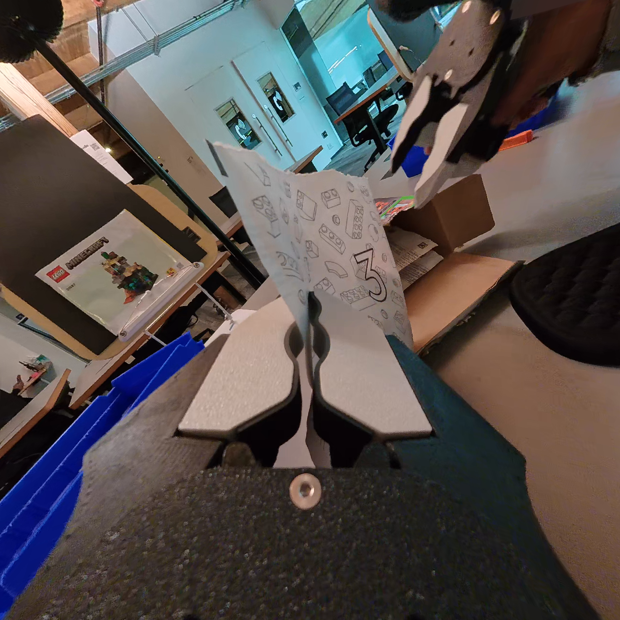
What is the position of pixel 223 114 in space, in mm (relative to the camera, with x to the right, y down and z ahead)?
(-1513, -3398, 4584)

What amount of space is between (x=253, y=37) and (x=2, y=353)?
247.96 inches

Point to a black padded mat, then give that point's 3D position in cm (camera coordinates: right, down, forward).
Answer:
[572, 296], at (21.6, -1.1, 21.5)

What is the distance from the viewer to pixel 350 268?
6.52 inches

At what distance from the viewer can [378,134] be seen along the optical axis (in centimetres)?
300.3

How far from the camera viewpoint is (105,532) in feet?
0.15

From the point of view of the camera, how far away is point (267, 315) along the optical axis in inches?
4.11

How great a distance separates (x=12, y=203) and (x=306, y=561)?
763 millimetres

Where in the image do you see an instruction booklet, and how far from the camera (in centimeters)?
(113, 265), 52.1 centimeters

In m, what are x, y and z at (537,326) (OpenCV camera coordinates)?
(0.193, 0.014, 0.222)

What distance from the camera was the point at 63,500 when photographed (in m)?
0.21

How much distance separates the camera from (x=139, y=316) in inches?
19.88

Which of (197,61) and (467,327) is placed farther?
(197,61)

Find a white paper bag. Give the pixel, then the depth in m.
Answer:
(322, 231), 0.152 m

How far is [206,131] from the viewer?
4459mm

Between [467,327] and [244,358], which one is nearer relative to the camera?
[244,358]

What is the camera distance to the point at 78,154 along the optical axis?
54.8cm

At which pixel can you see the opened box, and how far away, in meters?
[447,215], 0.323 meters

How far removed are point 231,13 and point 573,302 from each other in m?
6.80

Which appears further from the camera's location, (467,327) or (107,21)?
(107,21)

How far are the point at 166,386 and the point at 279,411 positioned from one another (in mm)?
33
